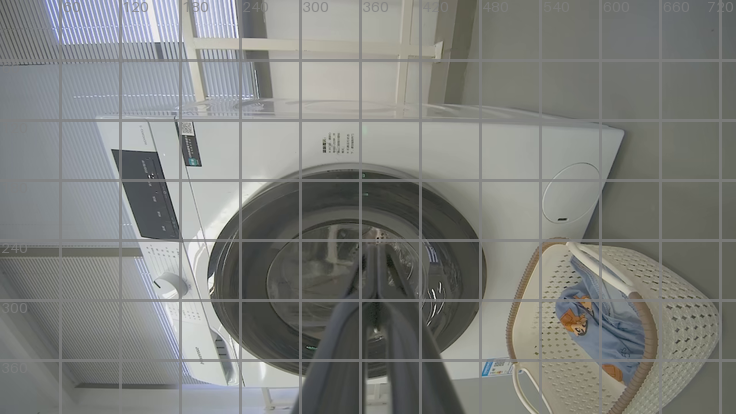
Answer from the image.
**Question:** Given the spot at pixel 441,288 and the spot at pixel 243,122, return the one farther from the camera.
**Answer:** the spot at pixel 441,288

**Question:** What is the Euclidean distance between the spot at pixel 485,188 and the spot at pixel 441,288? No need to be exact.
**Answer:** ~18 centimeters

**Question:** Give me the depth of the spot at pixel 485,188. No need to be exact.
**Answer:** ~44 centimeters

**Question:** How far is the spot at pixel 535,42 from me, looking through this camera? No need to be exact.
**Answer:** ~65 centimeters

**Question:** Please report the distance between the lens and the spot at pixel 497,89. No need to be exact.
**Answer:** ~82 centimeters

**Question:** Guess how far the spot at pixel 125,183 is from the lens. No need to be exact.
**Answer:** ~42 centimeters

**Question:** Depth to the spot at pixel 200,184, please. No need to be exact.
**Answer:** ~42 centimeters

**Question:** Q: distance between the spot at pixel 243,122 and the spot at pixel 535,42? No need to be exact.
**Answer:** ~68 centimeters

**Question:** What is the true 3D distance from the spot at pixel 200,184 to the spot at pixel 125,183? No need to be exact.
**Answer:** ~13 centimeters

